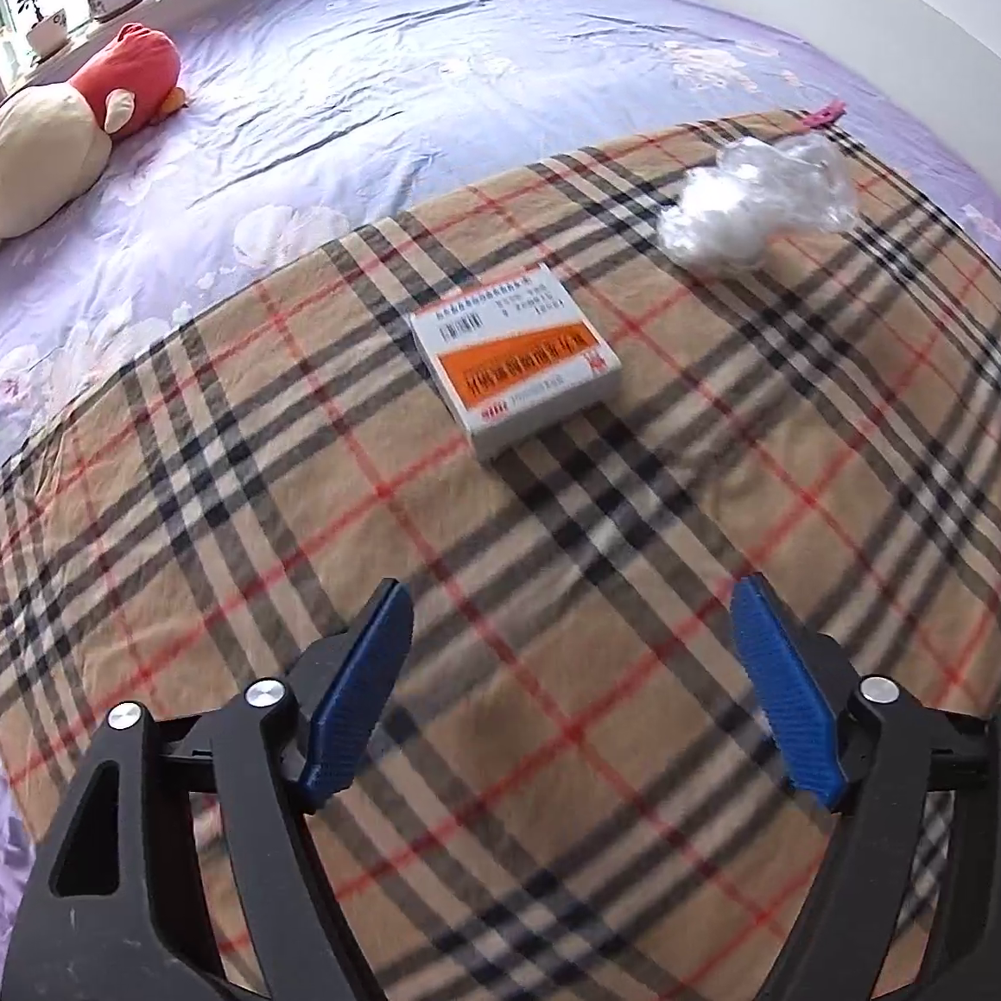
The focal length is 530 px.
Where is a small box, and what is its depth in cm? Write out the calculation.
Position in the image: (515, 359)
Endpoints: (442, 390), (585, 317)
Apparent size = √((585 − 442)² + (390 − 317)²) = 161 px
Physical size ≈ 5.0 cm
Distance = focal length × physical size / apparent size = 530 × 5.0 / 161 = 16.5 cm
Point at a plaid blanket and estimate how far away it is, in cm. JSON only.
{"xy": [860, 421], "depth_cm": 17.7}
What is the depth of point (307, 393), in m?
0.162
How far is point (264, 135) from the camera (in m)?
0.606
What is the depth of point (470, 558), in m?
0.144
